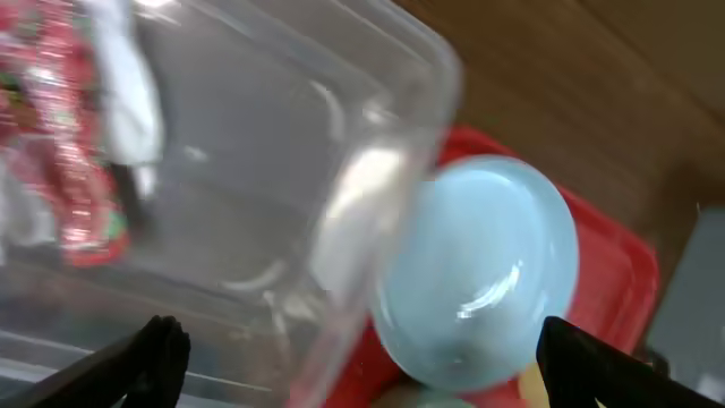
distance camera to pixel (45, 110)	7.4 inches
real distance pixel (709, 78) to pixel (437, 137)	12.3 inches
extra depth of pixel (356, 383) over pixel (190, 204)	2.0 inches
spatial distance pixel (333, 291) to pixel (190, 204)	4.4 inches
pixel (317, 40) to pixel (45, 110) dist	6.2 inches
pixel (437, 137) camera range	10.7 inches
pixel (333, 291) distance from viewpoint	10.3 inches
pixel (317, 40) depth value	9.7 inches
